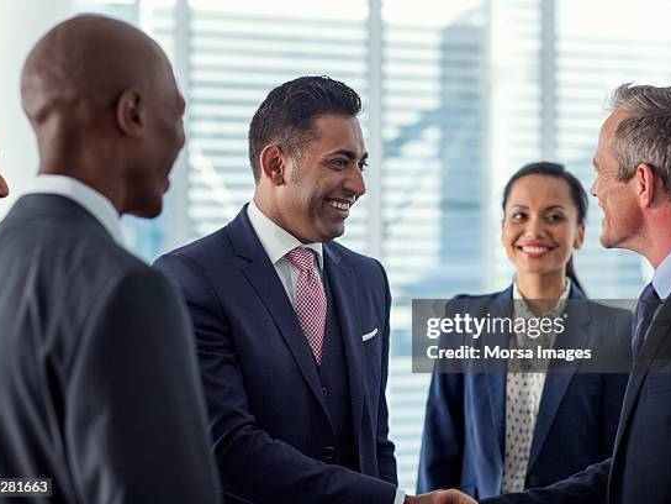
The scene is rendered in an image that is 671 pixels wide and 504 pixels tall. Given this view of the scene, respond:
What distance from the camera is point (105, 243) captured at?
106 centimetres

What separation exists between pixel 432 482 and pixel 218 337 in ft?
3.60

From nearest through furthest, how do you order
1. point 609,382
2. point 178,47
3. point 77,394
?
point 77,394 → point 609,382 → point 178,47

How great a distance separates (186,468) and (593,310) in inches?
78.6

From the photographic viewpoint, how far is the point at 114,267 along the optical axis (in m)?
1.02

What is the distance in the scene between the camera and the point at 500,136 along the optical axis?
4.94 m

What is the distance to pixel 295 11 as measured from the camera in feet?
15.3

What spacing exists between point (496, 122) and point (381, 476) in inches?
119

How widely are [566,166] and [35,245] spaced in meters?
4.35

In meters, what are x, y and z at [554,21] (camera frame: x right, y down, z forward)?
(1.18, -1.24, 4.97)

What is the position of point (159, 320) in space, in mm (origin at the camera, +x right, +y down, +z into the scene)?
(-194, 75, 1023)

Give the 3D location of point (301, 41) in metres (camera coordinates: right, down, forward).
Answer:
(-0.17, -1.06, 4.67)

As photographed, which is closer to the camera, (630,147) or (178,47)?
(630,147)

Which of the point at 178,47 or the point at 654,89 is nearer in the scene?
the point at 654,89

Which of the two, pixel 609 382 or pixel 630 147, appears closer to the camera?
pixel 630 147

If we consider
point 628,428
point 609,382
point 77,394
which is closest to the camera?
point 77,394

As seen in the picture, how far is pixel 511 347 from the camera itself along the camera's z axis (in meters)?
2.73

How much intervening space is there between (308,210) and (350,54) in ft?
8.84

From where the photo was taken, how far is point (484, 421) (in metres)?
2.67

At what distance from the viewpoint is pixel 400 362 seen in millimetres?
4841

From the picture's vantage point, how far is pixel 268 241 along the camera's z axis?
2166 mm

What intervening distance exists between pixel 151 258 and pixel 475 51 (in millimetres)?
2009

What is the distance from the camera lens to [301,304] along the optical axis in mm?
2124
